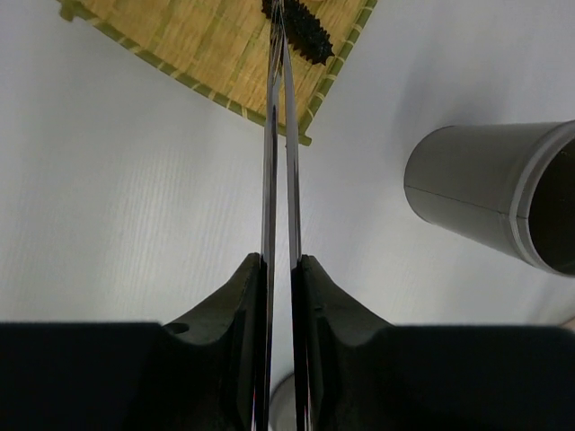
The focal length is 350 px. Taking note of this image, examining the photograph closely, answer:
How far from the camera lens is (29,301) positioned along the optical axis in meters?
0.319

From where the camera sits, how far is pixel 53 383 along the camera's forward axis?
0.102 feet

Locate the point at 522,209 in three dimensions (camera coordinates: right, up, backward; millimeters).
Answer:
(146, 6, -216)

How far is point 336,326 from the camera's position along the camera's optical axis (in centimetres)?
7.6

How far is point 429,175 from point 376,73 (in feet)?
0.356

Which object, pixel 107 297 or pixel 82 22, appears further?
pixel 107 297

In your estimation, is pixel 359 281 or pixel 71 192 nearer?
pixel 71 192

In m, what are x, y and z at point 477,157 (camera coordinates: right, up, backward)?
(0.145, 0.047, -0.267)

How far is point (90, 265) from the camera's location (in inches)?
12.66

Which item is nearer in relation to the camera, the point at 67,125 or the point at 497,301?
the point at 67,125

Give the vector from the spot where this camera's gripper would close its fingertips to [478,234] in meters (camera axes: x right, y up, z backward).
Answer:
(0.147, 0.007, -0.118)

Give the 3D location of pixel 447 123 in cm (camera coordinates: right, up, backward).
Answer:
(16.2, 9.7, -35.4)

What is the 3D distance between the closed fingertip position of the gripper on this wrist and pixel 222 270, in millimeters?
208

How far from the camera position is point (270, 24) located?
29.4 cm

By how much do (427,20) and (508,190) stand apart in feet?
0.651

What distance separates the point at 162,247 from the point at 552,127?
32.2 centimetres

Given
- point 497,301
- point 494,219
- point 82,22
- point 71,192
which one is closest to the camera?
point 494,219

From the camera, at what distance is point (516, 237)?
0.225m

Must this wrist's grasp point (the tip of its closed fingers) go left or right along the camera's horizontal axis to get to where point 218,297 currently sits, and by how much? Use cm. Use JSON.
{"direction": "left", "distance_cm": 1.8}

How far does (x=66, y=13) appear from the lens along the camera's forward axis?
0.829 feet

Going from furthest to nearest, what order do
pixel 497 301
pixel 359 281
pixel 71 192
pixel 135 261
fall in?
pixel 497 301 → pixel 359 281 → pixel 135 261 → pixel 71 192

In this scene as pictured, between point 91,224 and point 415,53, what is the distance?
0.342 metres

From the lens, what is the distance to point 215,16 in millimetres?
292

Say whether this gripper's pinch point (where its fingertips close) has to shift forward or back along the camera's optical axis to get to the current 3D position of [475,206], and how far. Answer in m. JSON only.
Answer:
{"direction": "forward", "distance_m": 0.106}

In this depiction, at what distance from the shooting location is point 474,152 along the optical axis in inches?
10.79

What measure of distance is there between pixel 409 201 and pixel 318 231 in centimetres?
10.0

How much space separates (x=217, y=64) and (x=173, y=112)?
57mm
